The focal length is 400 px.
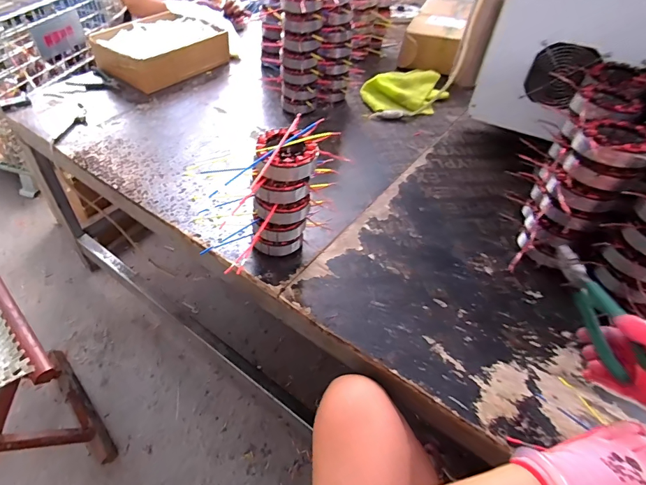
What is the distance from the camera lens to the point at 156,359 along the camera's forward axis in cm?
108.3

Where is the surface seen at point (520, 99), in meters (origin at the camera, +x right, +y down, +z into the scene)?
(0.391, -0.287, 0.854)

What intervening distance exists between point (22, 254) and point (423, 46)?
57.41 inches

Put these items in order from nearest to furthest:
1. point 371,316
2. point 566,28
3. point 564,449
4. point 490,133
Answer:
point 564,449
point 371,316
point 566,28
point 490,133

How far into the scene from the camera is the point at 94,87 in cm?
99.1

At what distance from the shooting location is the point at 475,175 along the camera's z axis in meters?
0.858

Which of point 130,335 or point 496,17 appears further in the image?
point 130,335

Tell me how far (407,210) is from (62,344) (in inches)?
40.47

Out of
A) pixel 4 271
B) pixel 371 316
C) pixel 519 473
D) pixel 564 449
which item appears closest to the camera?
pixel 519 473

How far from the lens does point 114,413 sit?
0.971 metres

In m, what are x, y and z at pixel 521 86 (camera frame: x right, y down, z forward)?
(0.389, -0.311, 0.847)

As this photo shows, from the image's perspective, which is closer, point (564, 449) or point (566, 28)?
point (564, 449)

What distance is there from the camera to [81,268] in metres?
1.259

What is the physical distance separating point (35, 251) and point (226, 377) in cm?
86.0

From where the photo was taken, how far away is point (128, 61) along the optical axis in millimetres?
978

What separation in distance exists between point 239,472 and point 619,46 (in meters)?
1.132

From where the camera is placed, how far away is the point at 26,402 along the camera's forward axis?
3.104 ft

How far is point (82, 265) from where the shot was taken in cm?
126.0

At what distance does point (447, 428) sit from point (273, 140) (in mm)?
445

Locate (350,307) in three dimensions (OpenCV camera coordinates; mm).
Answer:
(38, 97, 599)

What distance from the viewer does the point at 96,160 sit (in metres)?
0.784

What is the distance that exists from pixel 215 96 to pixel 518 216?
76.1cm

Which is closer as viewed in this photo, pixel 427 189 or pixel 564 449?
pixel 564 449
